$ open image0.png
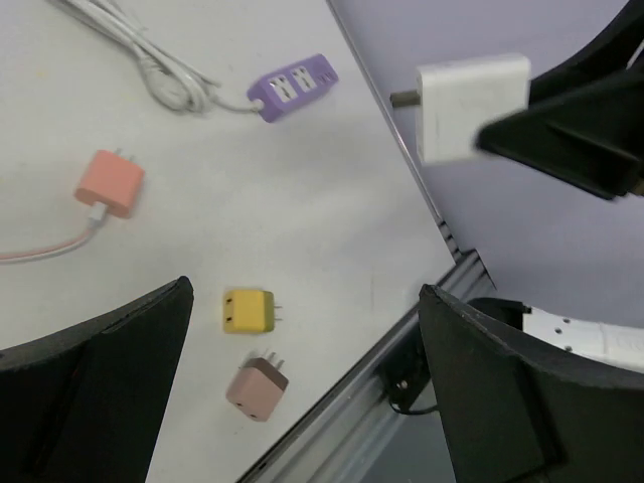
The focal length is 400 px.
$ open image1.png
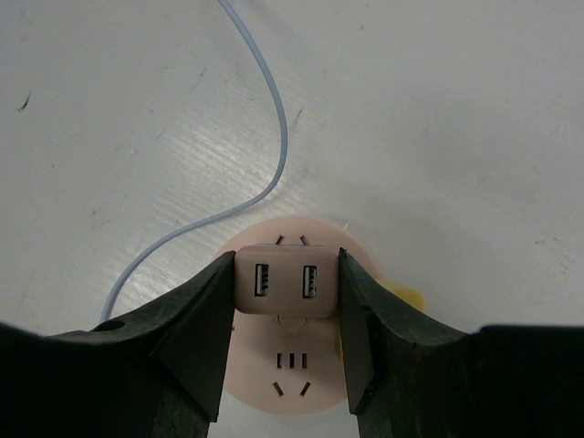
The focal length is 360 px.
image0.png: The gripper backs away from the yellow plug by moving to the right.
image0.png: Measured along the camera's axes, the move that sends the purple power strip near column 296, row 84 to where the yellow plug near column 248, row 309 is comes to 3.7cm to the left, 27.6cm down and 14.0cm back.
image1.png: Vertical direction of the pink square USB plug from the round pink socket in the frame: up
